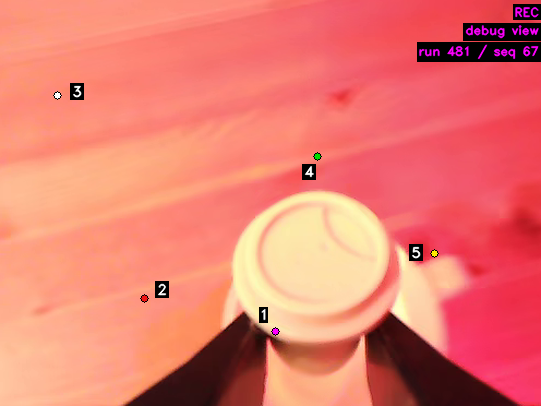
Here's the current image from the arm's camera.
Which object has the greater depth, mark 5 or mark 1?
Mark 5 is the more distant one.
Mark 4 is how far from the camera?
About 30.7 centimeters from the camera.
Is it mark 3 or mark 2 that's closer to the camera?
The closer one is mark 2.
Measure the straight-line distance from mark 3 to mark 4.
It comes to 17.3 centimeters.
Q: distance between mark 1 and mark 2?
Somewhere around 19.0 centimeters.
